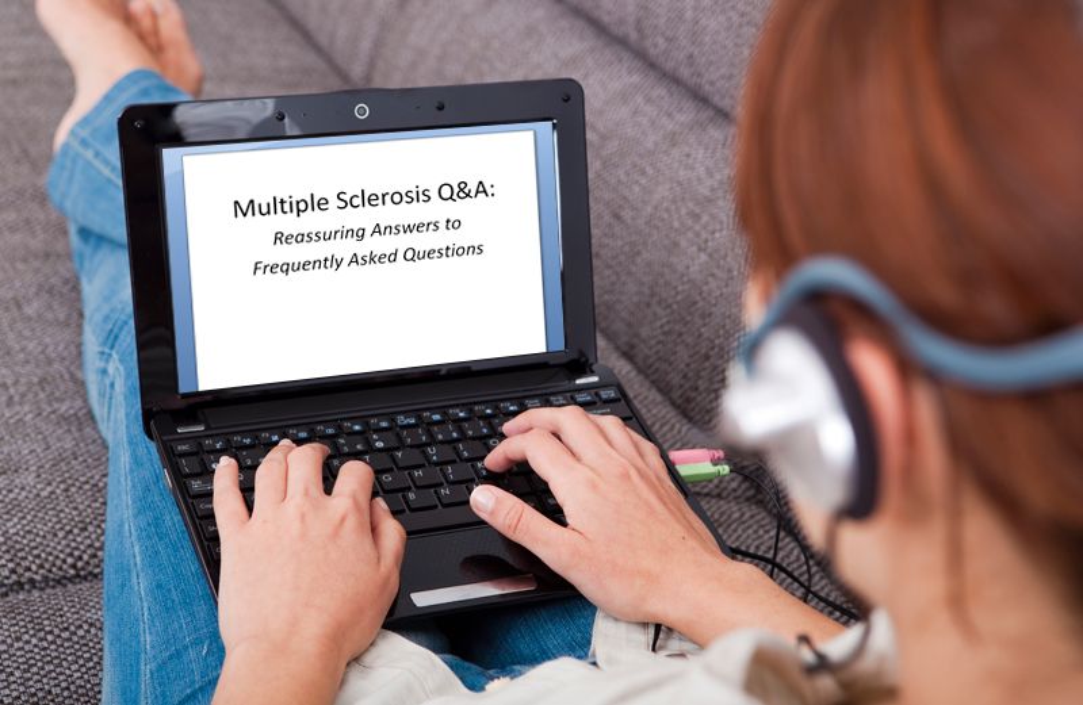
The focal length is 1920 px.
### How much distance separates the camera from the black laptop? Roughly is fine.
Looks like 1070 millimetres.

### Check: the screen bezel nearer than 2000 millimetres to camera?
yes

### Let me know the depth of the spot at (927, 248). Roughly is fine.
The spot at (927, 248) sits about 653 millimetres away.

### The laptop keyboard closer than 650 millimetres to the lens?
no

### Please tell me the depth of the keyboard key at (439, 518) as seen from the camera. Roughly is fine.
993 millimetres.

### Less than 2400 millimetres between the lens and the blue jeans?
yes

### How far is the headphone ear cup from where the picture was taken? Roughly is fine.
About 666 millimetres.

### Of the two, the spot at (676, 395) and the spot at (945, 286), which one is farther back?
The spot at (676, 395) is farther.

